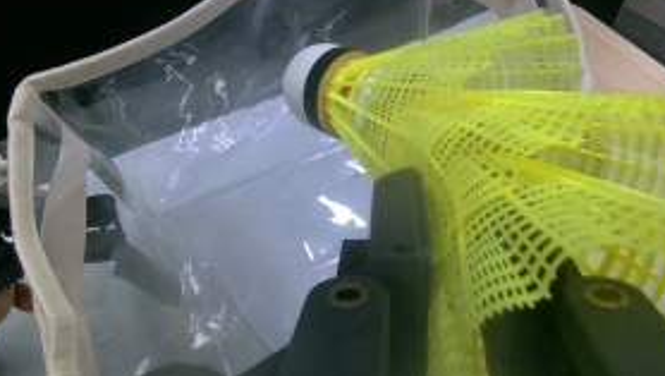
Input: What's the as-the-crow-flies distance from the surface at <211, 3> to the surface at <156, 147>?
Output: Best guess: 25.4 cm.
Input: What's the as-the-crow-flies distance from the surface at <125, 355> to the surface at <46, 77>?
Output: Best guess: 20.2 cm.
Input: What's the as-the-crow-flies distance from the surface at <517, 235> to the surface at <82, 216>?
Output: Best guess: 23.7 cm.
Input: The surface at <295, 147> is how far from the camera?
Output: It's roughly 44.4 cm from the lens.
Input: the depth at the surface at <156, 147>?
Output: It's about 46.8 cm away.
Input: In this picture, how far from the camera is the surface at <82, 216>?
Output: Roughly 26.5 cm from the viewpoint.
